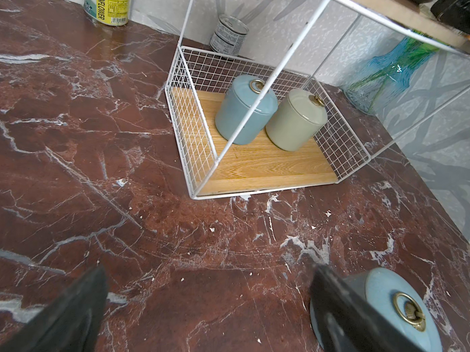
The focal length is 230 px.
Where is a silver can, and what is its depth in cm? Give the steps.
Location: (231, 31)
Edges: (222, 53), (236, 18)
Apparent size = √((236 - 222)² + (53 - 18)²) = 38 px
Real size ≈ 8.5 cm
Depth = focal length · real size / apparent size = 230 · 8.5 / 38 = 51.4 cm
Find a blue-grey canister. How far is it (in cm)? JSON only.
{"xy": [247, 86], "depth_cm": 31.8}
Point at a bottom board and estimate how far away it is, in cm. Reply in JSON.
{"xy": [256, 166], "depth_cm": 36.1}
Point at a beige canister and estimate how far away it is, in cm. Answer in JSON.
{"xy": [294, 123], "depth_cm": 35.6}
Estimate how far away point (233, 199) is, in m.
0.32
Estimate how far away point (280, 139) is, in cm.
38.5
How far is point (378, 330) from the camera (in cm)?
6.2
